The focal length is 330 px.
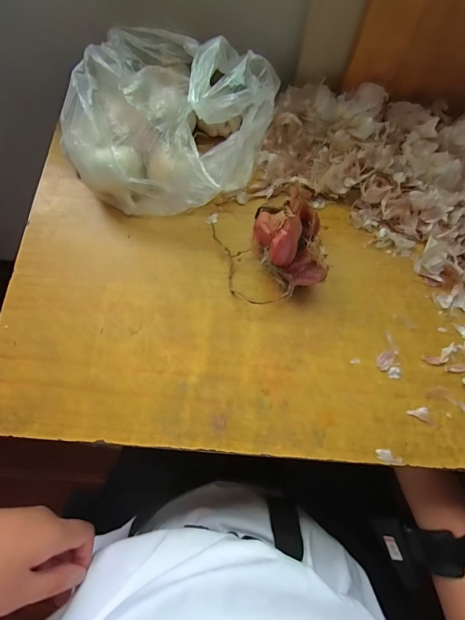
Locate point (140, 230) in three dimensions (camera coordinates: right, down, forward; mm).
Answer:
(-93, -81, 336)

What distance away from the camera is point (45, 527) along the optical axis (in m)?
0.29

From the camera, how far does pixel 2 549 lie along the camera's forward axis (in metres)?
0.26

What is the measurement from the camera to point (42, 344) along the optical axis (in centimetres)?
29.9

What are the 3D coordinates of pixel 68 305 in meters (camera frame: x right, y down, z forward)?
(-0.154, -0.004, 0.308)

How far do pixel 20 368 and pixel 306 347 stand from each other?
0.26 meters

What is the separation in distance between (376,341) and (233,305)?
134 mm

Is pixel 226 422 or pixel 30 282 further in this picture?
pixel 30 282

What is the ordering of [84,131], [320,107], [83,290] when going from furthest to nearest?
[320,107] > [83,290] > [84,131]

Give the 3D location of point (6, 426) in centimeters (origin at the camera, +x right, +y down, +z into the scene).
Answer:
(-19.1, 9.9, 27.9)

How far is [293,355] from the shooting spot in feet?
0.98

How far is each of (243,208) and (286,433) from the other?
22.3 cm

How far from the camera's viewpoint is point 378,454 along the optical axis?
0.27 metres

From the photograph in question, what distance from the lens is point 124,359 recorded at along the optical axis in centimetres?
29.6

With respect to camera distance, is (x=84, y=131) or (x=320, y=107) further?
(x=320, y=107)

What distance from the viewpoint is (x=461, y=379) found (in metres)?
0.29

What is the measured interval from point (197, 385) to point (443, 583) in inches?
12.07

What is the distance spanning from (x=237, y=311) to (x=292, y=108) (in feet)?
0.78

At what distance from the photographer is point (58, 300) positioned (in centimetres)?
30.9

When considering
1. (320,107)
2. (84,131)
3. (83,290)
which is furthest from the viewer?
(320,107)

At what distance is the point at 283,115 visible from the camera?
0.35 meters

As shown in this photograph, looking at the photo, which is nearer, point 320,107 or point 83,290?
point 83,290

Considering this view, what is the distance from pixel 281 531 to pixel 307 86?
480mm
